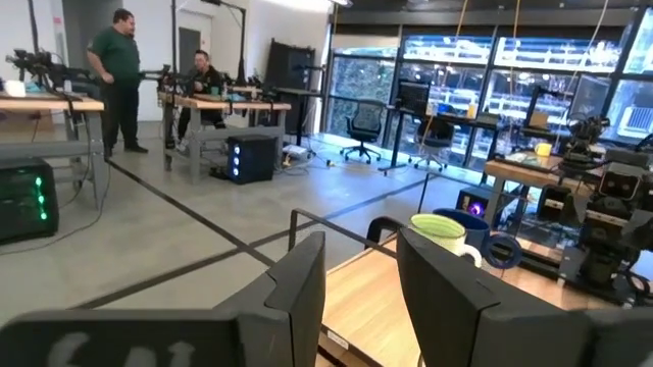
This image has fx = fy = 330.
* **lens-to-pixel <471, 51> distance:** 4.3 m
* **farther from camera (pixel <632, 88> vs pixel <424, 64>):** pixel <424, 64>
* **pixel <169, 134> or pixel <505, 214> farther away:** pixel <169, 134>
